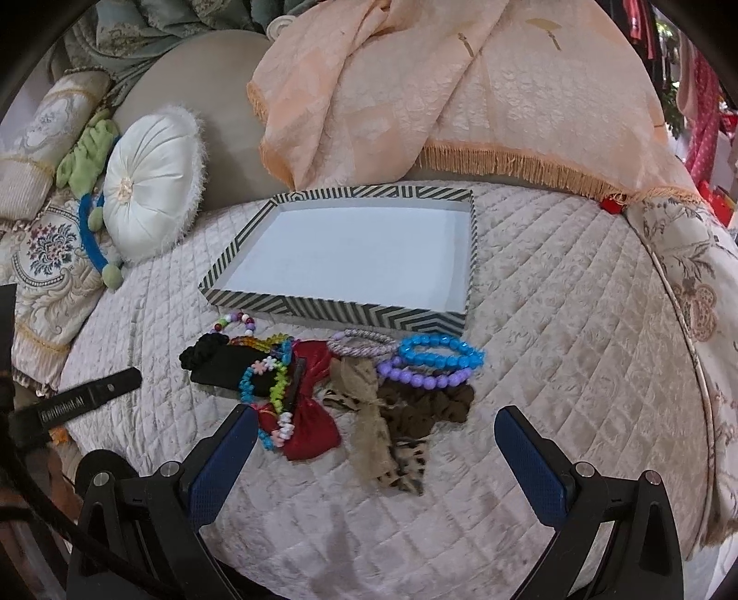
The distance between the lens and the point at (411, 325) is 26.2 cm.
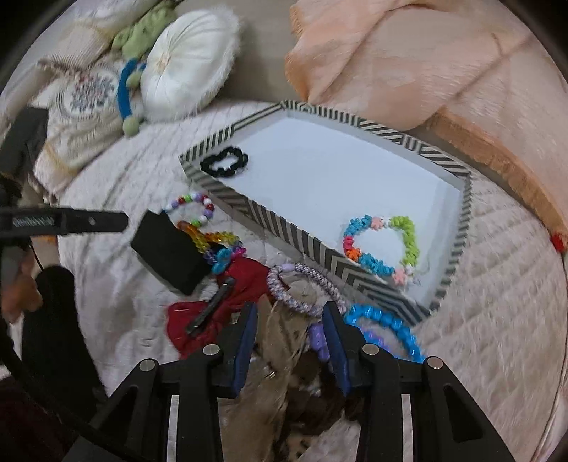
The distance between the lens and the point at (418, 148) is 24.1 cm.
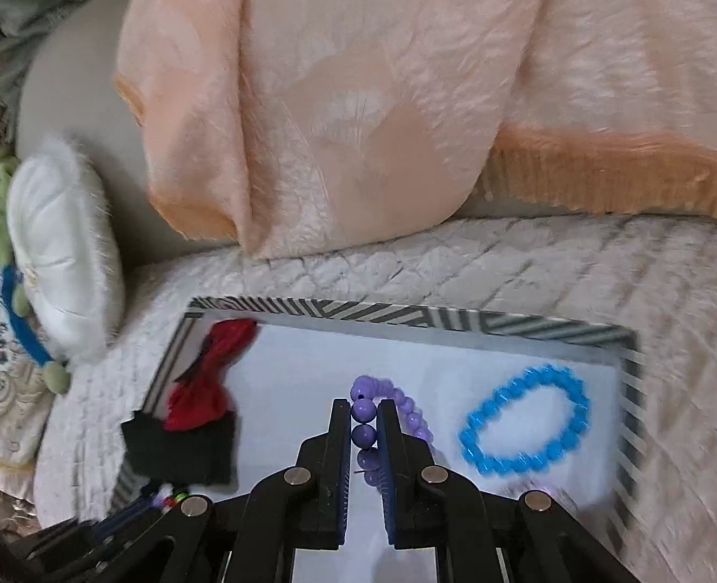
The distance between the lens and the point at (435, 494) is 6.5 cm.
